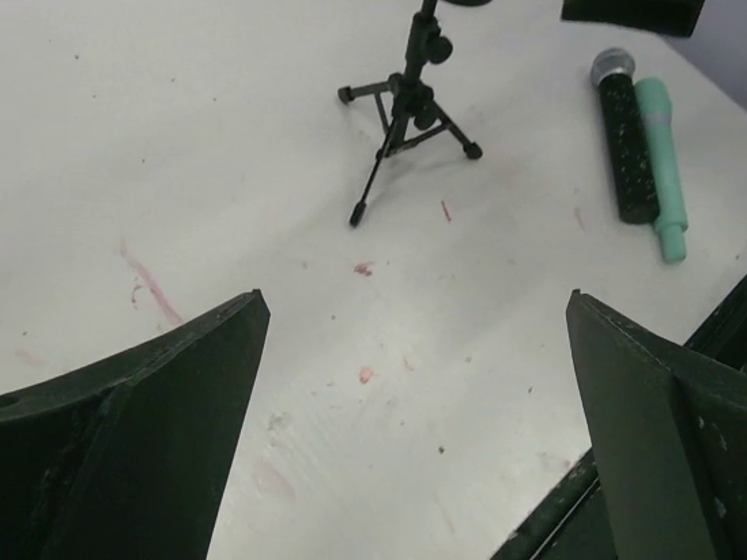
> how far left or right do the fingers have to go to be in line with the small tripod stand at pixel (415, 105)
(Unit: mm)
13 to the left
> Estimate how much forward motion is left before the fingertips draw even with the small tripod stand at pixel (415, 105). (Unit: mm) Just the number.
295
